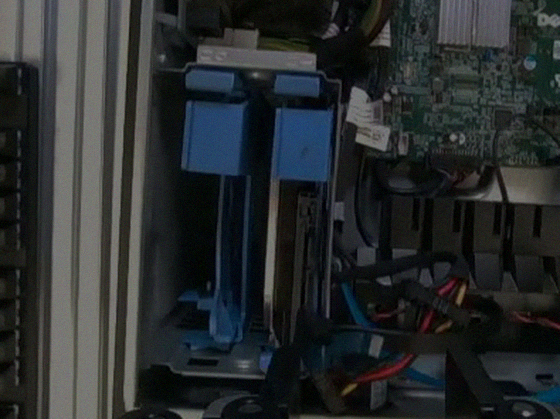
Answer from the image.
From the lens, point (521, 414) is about 3.9 inches away.
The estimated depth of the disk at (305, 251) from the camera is 8.6 inches.
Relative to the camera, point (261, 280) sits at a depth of 10.6 inches.
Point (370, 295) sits 10.2 inches from the camera.
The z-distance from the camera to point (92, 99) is 14.8 inches.
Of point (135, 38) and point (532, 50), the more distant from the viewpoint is point (532, 50).
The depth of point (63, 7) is 14.6 inches.
